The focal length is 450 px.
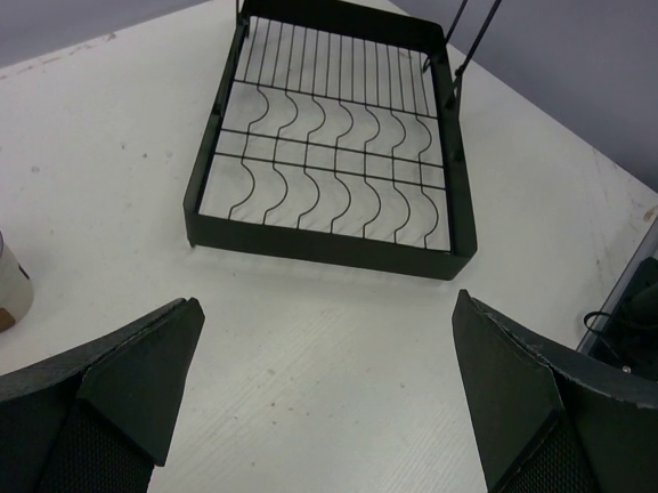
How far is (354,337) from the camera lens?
1.437 ft

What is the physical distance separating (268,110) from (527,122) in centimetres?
39.9

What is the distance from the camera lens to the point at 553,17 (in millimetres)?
666

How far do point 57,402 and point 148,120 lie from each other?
52.1cm

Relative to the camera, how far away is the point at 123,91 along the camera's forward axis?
55.6 centimetres

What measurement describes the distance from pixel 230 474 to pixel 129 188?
1.007 feet

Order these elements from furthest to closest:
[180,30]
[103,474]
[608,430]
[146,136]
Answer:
[180,30] → [146,136] → [103,474] → [608,430]

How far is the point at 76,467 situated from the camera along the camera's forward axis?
3.33 inches

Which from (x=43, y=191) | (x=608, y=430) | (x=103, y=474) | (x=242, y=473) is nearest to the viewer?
(x=608, y=430)

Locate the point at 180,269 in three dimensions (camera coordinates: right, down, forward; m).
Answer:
(-0.146, 0.023, 0.444)

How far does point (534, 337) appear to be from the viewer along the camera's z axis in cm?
10.3

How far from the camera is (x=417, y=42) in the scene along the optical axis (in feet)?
2.202

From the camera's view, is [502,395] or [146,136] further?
[146,136]

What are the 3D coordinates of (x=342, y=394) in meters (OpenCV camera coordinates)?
(0.013, 0.136, 0.406)

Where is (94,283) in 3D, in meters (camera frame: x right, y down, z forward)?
(-0.219, 0.035, 0.420)

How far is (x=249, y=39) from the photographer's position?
63.5 centimetres

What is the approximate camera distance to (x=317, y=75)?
0.617m

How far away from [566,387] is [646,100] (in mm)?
741

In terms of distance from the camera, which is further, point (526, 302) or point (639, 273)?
point (639, 273)

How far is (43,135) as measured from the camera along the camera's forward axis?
19.69 inches

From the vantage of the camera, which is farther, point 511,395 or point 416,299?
point 416,299

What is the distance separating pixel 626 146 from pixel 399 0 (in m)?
0.475

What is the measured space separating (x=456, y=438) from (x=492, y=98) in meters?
0.521
